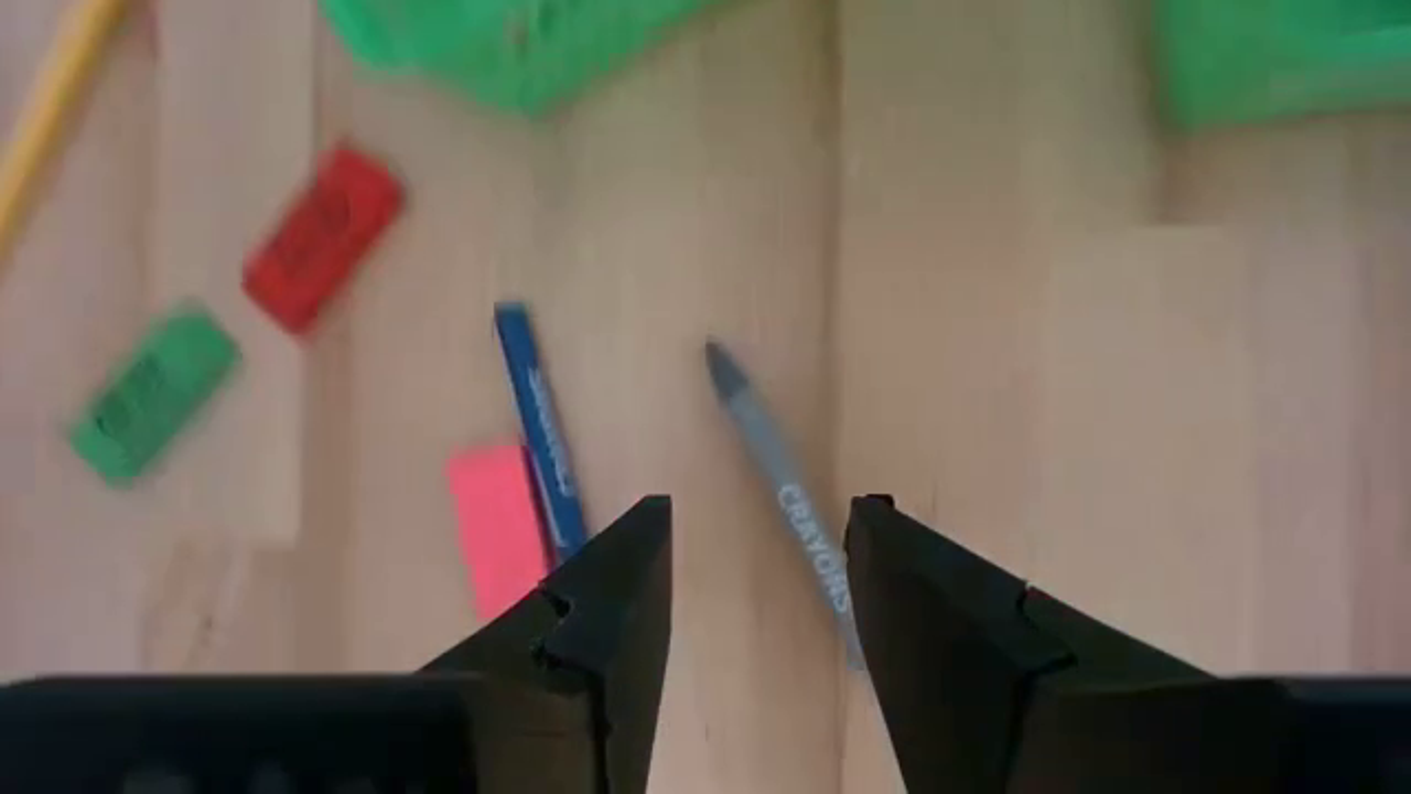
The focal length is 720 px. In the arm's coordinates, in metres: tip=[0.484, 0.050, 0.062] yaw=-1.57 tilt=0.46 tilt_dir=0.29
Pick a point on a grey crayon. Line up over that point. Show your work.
Grey crayon: pixel (737, 395)
Where the gripper would land: (781, 502)
Offset right in the image ≈ -0.010 m
Offset up in the image ≈ 0.025 m
Image right, in the arm's axes = (cos(yaw), sin(yaw)) = (cos(-1.57), sin(-1.57)) = (0.001, -1.000)
Image up, in the arm's axes = (-sin(yaw), cos(yaw)) = (1.000, 0.001)
Move = offset right * image right + offset up * image up = -0.010 * (0.001, -1.000) + 0.025 * (1.000, 0.001) = (0.025, 0.010) m
New position = tip + move = (0.484, 0.050) + (0.025, 0.010) = (0.509, 0.060) m
Distance to move = sqrt(0.025^2 + 0.010^2) = 0.027 m
Lined up already (within 0.02 m)? 0.027 >= 0.02, so no
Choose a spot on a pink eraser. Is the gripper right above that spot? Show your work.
Pink eraser: pixel (488, 473)
Where the gripper would land: (781, 502)
Offset right in the image ≈ -0.072 m
Offset up in the image ≈ 0.007 m
Image right, in the arm's axes = (cos(yaw), sin(yaw)) = (cos(-1.57), sin(-1.57)) = (0.001, -1.000)
Image up, in the arm's axes = (-sin(yaw), cos(yaw)) = (1.000, 0.001)
Move = offset right * image right + offset up * image up = -0.072 * (0.001, -1.000) + 0.007 * (1.000, 0.001) = (0.007, 0.072) m
New position = tip + move = (0.484, 0.050) + (0.007, 0.072) = (0.491, 0.122) m
Distance to move = sqrt(0.007^2 + 0.072^2) = 0.072 m
Lined up (within 0.02 m)? 0.072 >= 0.02, so no
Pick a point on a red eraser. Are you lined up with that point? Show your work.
Red eraser: pixel (345, 210)
Where the gripper would land: (781, 502)
Offset right in the image ≈ -0.110 m
Offset up in the image ≈ 0.073 m
Image right, in the arm's axes = (cos(yaw), sin(yaw)) = (cos(-1.57), sin(-1.57)) = (0.001, -1.000)
Image up, in the arm's axes = (-sin(yaw), cos(yaw)) = (1.000, 0.001)
Move = offset right * image right + offset up * image up = -0.110 * (0.001, -1.000) + 0.073 * (1.000, 0.001) = (0.073, 0.110) m
New position = tip + move = (0.484, 0.050) + (0.073, 0.110) = (0.557, 0.160) m
Distance to move = sqrt(0.073^2 + 0.110^2) = 0.132 m
Lined up (within 0.02 m)? 0.132 >= 0.02, so no
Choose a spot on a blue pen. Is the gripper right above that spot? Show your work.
Blue pen: pixel (512, 316)
Where the gripper would land: (781, 502)
Offset right in the image ≈ -0.065 m
Offset up in the image ≈ 0.045 m
Image right, in the arm's axes = (cos(yaw), sin(yaw)) = (cos(-1.57), sin(-1.57)) = (0.001, -1.000)
Image up, in the arm's axes = (-sin(yaw), cos(yaw)) = (1.000, 0.001)
Move = offset right * image right + offset up * image up = -0.065 * (0.001, -1.000) + 0.045 * (1.000, 0.001) = (0.045, 0.065) m
New position = tip + move = (0.484, 0.050) + (0.045, 0.065) = (0.529, 0.115) m
Distance to move = sqrt(0.045^2 + 0.065^2) = 0.079 m
Lined up (within 0.02 m)? 0.079 >= 0.02, so no
